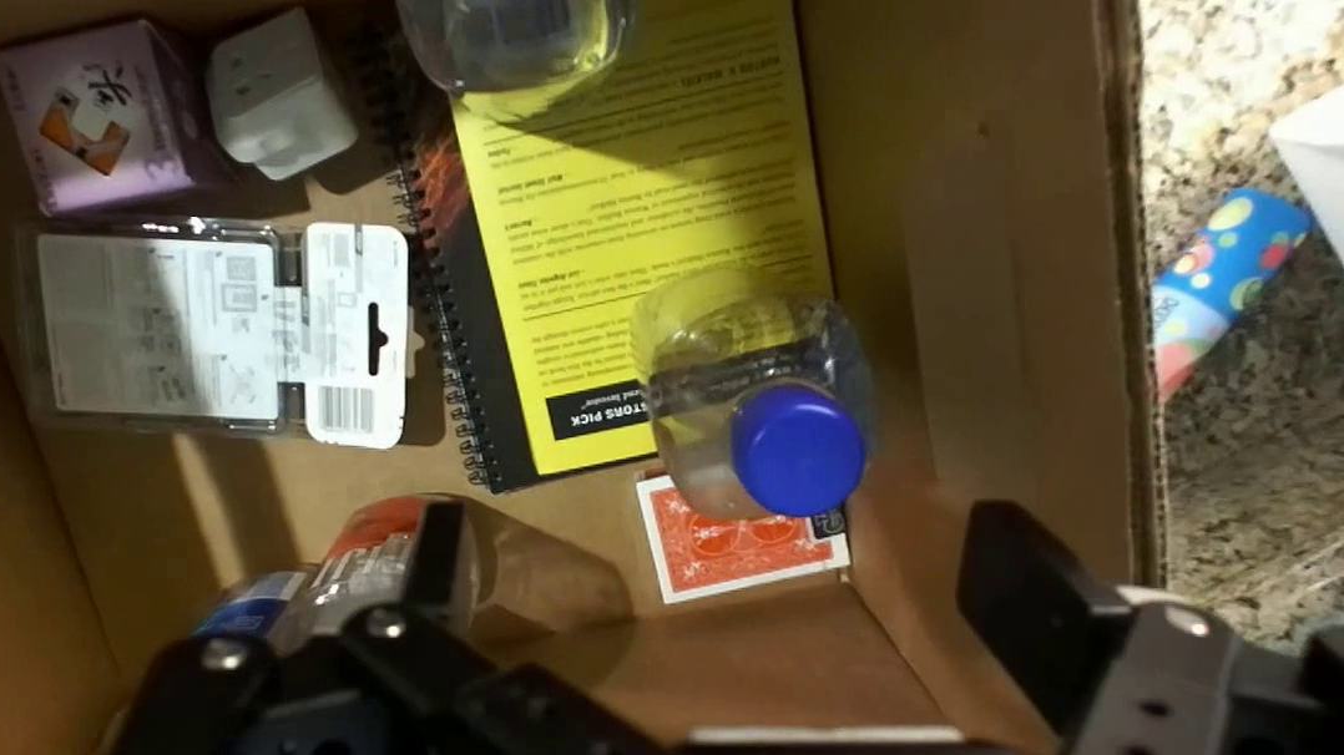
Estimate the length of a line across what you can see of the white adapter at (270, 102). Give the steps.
True size ≈ 5.0 cm
Opposite edges: (215, 127), (331, 76)
Size in pixels = √((331 - 215)² + (127 - 76)²) = 127 px
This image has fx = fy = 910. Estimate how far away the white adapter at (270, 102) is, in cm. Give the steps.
Depth = focal length × true size / size in pixels = 910 × 5.0 / 127 = 35.8 cm
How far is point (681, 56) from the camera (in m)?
0.358
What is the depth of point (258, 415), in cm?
42.1
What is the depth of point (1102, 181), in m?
0.171
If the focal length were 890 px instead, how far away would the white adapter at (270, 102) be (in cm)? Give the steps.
Depth = focal length × true size / size in pixels = 890 × 5.0 / 127 = 35.0 cm
